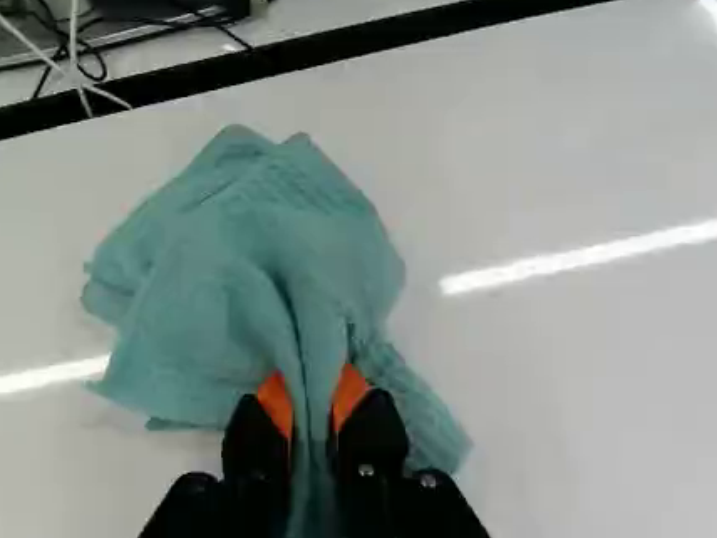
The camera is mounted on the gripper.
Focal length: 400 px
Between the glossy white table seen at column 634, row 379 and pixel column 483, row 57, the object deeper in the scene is pixel column 483, row 57.
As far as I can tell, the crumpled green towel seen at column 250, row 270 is 18 cm from the camera.
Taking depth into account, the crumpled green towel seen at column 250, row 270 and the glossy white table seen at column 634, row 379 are 20 cm apart.
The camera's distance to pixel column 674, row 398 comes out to 21 cm.
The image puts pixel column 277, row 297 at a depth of 17 cm.
